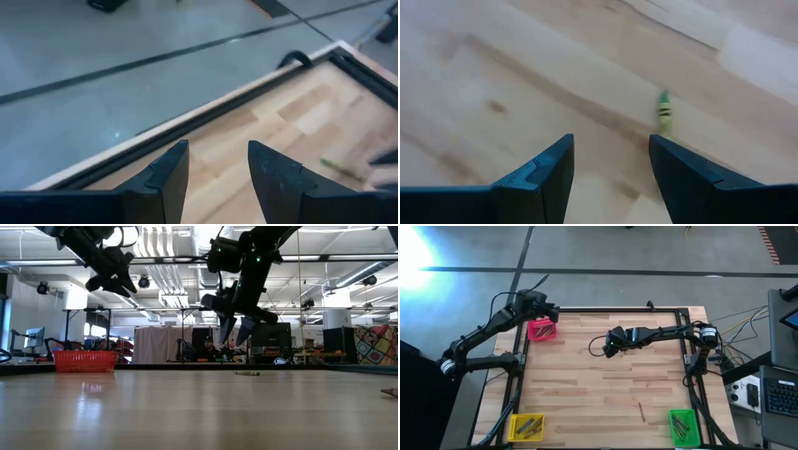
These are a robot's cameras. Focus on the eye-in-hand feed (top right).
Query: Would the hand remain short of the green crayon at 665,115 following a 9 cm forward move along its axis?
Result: Nope.
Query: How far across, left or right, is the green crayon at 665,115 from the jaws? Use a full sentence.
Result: Measured left/right from the fingertips, the green crayon at 665,115 sits 5.0 cm to the right.
